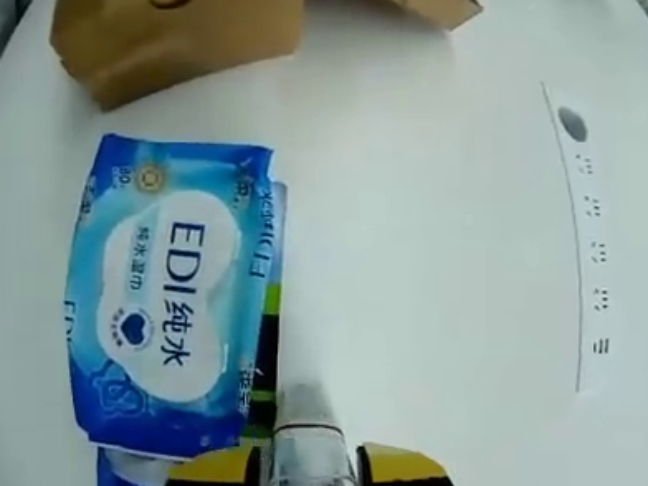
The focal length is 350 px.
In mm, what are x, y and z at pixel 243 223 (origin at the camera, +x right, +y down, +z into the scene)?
(-40, -10, 173)

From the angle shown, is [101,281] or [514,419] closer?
[101,281]

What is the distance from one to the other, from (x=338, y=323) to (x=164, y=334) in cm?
10.1

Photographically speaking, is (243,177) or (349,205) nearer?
(243,177)

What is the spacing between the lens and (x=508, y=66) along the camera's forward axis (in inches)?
10.55

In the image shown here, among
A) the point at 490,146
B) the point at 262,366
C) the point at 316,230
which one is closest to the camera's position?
the point at 262,366

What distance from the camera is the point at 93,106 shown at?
215 mm

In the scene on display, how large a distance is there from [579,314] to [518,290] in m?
0.07

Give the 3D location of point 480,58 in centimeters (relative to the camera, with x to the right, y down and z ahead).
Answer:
(14.2, -17.3, 26.4)

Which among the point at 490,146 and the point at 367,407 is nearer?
the point at 367,407

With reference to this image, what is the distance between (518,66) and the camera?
27.1 cm

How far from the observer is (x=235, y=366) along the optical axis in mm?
161

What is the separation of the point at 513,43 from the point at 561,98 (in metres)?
0.07

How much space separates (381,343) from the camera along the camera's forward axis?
0.21 m

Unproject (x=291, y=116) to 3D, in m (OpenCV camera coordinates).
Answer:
(-0.021, -0.088, 0.228)

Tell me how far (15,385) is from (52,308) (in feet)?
0.25

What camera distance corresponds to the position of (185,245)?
0.17m

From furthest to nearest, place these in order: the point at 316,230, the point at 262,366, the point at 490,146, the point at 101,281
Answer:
the point at 490,146
the point at 316,230
the point at 262,366
the point at 101,281

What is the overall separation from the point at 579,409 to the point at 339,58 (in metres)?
0.35

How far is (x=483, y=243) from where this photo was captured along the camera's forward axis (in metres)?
0.23

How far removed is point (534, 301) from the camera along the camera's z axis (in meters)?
0.23

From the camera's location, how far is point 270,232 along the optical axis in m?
0.17

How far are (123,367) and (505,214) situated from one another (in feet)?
0.88
